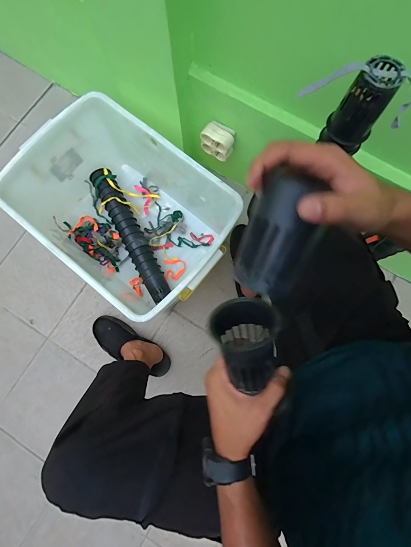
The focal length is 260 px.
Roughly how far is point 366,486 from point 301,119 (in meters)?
0.637

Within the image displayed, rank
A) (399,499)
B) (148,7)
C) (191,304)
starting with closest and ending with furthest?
(399,499), (148,7), (191,304)

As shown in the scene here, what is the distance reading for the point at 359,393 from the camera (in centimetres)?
30.5

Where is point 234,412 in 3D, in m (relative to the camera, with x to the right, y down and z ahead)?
(0.034, 0.163, 0.308)

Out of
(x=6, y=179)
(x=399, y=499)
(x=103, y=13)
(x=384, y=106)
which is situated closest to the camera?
(x=399, y=499)

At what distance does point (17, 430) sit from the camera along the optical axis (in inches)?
29.35

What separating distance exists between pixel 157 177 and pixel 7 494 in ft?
3.261

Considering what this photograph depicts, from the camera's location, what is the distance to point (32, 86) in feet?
3.201

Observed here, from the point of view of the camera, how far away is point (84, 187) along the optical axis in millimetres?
860

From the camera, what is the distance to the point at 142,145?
2.347 feet

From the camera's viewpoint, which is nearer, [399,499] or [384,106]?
[399,499]

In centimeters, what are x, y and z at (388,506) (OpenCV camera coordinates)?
(13.7, 17.5, 19.8)

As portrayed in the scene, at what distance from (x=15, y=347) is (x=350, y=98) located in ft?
3.361

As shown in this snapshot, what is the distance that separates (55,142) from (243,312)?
671mm

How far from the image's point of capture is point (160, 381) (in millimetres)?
827

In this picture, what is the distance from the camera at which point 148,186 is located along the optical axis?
89.4 centimetres

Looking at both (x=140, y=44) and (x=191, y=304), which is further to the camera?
(x=191, y=304)

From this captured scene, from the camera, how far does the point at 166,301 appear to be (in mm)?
580

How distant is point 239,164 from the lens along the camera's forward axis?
807 mm

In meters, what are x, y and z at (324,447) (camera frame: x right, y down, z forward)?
(0.137, 0.200, 0.302)

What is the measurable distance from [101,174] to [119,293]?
1.257 feet

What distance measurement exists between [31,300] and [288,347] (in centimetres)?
80.7

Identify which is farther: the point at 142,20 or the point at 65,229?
the point at 65,229
